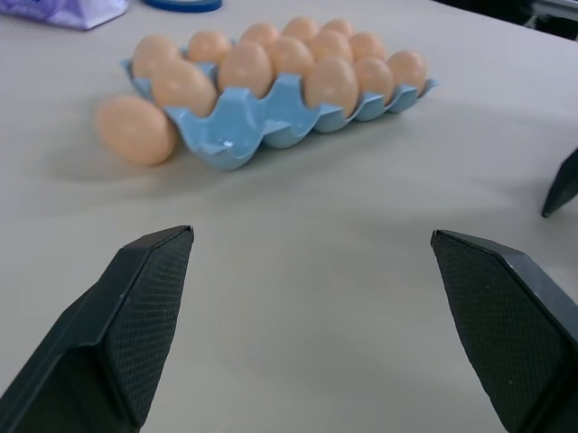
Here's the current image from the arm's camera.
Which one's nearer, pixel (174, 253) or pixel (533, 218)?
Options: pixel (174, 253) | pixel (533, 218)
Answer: pixel (174, 253)
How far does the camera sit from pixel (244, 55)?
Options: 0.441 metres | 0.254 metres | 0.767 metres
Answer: 0.254 metres
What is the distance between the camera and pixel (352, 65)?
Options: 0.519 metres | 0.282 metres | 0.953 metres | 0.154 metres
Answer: 0.282 metres
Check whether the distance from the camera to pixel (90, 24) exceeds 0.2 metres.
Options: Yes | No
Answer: Yes
